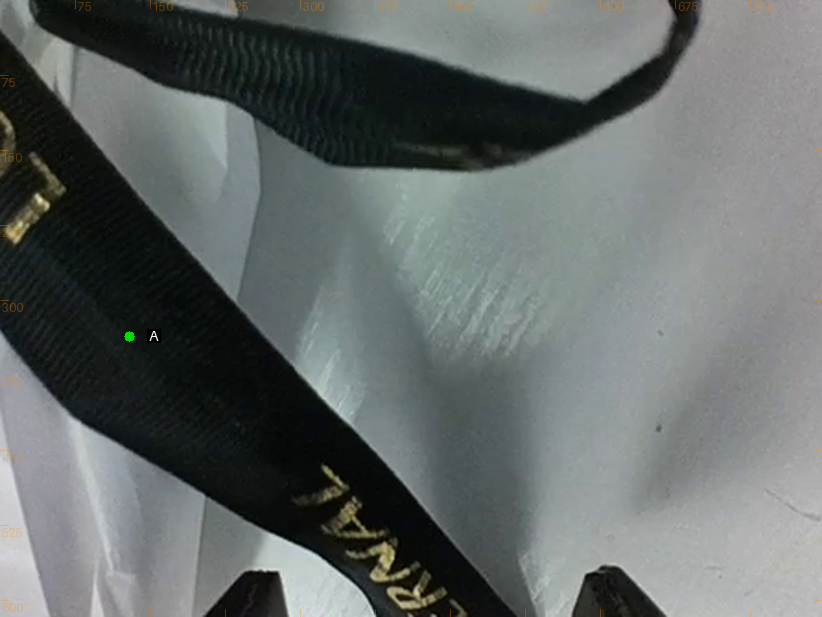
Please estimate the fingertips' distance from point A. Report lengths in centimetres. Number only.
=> 6.4
